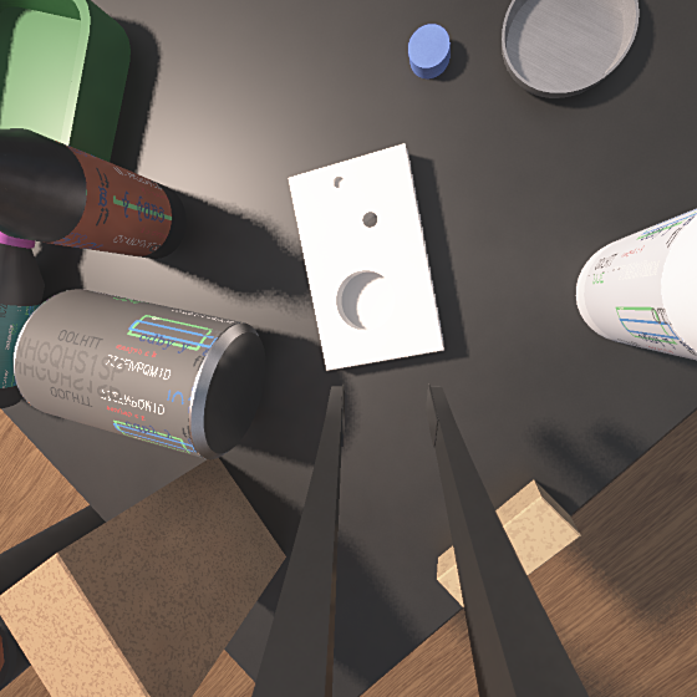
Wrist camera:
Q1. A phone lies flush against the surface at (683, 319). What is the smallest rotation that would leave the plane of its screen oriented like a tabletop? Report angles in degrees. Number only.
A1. 90

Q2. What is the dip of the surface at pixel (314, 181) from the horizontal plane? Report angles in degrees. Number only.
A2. 0

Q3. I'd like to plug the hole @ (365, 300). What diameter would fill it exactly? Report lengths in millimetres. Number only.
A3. 32

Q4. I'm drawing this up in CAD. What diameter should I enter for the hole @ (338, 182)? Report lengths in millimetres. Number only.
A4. 6

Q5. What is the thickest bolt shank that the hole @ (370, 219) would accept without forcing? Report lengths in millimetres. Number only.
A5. 8

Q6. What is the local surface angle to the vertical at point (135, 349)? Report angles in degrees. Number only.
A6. 60

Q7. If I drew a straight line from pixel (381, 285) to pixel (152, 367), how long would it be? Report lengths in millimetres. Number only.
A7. 125

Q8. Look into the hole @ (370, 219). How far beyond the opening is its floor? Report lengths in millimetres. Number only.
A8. 15

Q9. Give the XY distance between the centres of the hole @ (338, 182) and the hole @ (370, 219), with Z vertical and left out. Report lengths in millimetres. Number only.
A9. 26

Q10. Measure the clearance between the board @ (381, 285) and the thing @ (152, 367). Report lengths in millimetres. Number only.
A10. 34

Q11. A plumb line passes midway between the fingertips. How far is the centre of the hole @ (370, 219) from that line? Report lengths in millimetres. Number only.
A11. 80

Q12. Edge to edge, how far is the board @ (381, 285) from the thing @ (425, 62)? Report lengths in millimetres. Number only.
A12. 38

